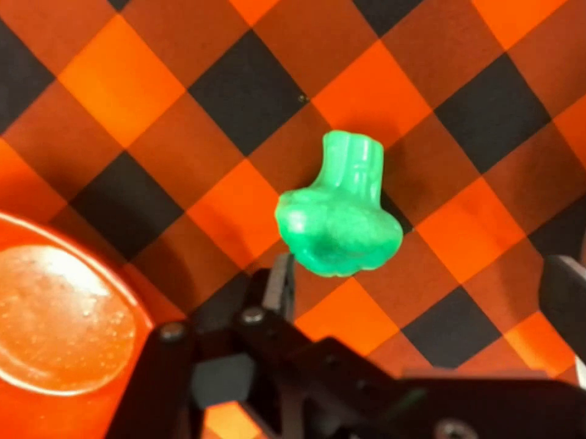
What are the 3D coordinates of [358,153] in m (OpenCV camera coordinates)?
(0.028, -0.028, 0.189)

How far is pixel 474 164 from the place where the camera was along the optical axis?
21.0cm

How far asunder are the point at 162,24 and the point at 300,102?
6.9 cm

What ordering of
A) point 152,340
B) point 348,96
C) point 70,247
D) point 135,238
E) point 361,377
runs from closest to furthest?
point 361,377, point 152,340, point 70,247, point 348,96, point 135,238

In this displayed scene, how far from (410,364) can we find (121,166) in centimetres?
18.5

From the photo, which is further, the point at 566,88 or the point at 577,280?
the point at 566,88

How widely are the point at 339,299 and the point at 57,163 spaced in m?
0.16

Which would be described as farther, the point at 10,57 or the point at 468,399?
the point at 10,57

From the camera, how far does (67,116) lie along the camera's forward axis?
222 mm

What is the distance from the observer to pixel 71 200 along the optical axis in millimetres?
235

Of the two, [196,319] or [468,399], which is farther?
[196,319]

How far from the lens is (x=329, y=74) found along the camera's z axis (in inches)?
8.08

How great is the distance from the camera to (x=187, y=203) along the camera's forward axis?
230 millimetres

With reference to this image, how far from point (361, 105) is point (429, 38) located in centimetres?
4.2

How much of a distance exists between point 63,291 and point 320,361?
203 mm

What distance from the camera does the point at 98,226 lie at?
0.24 m

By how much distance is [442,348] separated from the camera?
0.795 feet

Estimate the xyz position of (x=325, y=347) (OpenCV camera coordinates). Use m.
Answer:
(0.007, 0.028, 0.096)

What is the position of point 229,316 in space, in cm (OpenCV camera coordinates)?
(-3.4, 5.3, 24.9)

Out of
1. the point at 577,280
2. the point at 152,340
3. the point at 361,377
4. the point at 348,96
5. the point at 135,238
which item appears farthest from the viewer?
the point at 135,238

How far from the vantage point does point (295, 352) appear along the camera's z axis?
97mm

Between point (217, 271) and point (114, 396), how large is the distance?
0.10 meters

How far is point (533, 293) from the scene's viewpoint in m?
0.23
